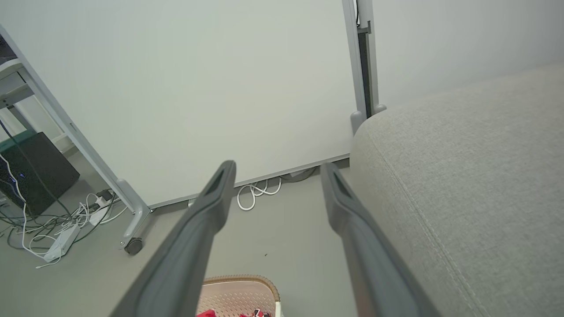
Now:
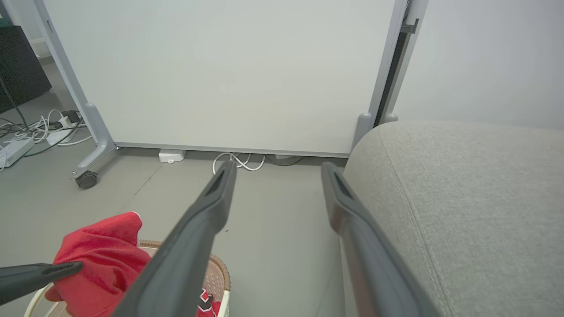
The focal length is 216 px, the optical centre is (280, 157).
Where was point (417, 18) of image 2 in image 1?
[369, 20]
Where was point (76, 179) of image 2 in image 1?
[125, 248]
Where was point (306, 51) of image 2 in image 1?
[284, 79]
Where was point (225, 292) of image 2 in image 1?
[277, 303]
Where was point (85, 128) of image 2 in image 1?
[120, 201]
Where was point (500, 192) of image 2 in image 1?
[468, 147]
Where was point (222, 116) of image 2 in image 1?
[232, 154]
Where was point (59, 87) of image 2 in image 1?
[87, 173]
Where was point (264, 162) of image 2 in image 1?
[281, 183]
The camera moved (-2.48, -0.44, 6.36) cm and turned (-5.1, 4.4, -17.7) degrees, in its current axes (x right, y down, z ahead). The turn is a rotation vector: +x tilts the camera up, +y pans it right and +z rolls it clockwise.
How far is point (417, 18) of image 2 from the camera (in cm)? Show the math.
Match in image 1: (369, 20)
Lens distortion: too large to triangulate
Depth ≈ 51.5 cm
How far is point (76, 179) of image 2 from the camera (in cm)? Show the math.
Match in image 1: (125, 248)
Lens distortion: too large to triangulate
Depth ≈ 70.3 cm
